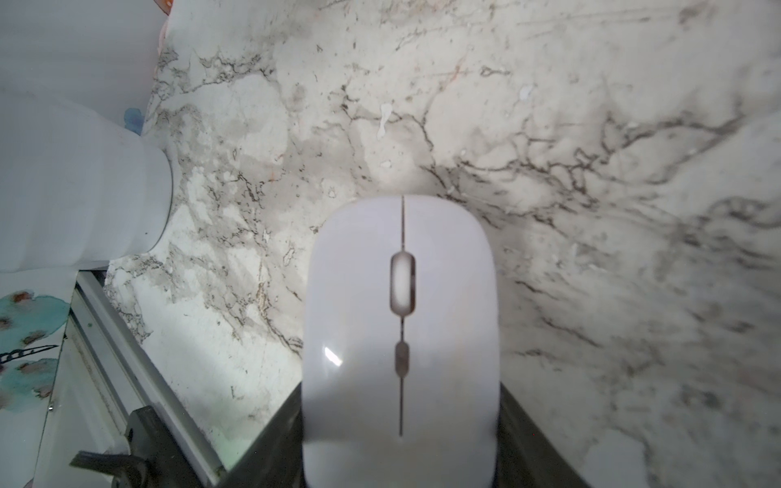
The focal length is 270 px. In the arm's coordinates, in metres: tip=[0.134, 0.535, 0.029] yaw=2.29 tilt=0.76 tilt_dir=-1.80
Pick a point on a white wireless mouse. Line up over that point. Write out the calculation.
White wireless mouse: pixel (410, 441)
Going straight down, the gripper lands at: (394, 398)
Gap right in the image: about 0.017 m
Gap up in the image: about 0.001 m
Image right, in the arm's axes = (cos(yaw), sin(yaw)) = (cos(2.29), sin(2.29)) = (-0.659, 0.752)
Image up, in the arm's axes = (-sin(yaw), cos(yaw)) = (-0.752, -0.659)
Move = gap right * image right + gap up * image up = 0.017 * (-0.659, 0.752) + 0.001 * (-0.752, -0.659) = (-0.012, 0.012) m
New position = tip + move = (0.134, 0.535) + (-0.012, 0.012) = (0.122, 0.547) m
Length of the move = sqrt((-0.012)^2 + 0.012^2) = 0.017 m
Lined up before the move (within 0.02 m)? 0.017 < 0.02, so yes
